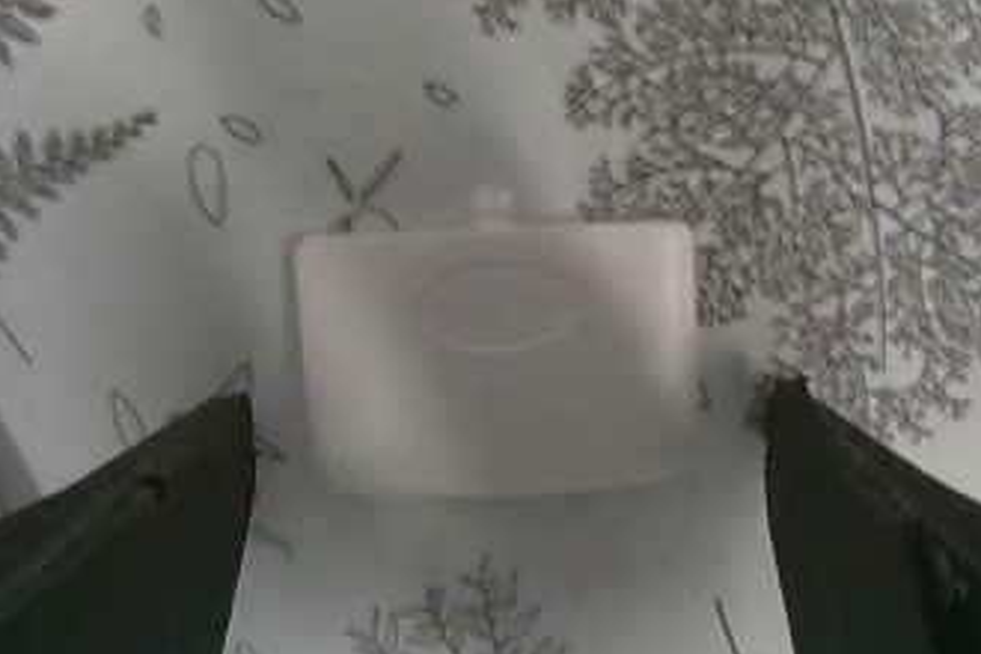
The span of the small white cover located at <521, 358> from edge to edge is 50 mm.
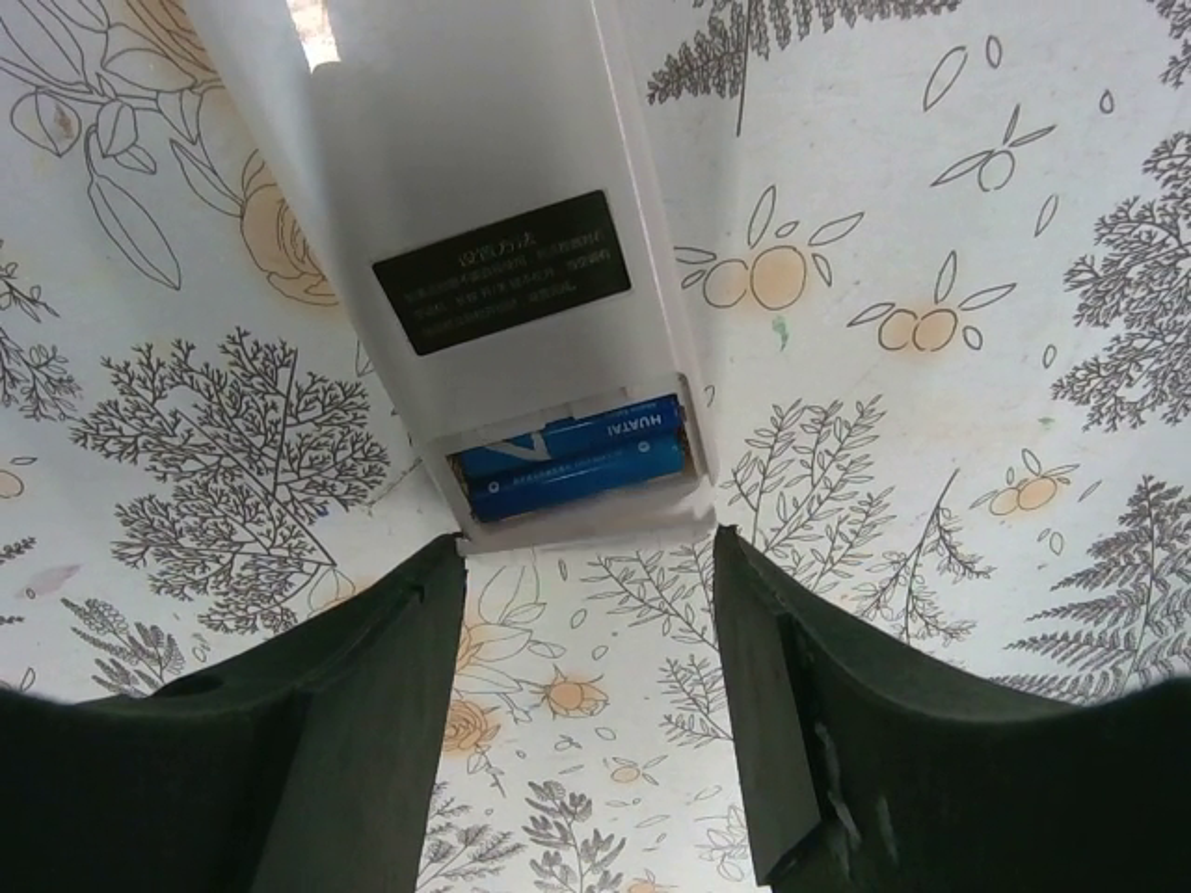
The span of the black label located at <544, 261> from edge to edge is 16 mm.
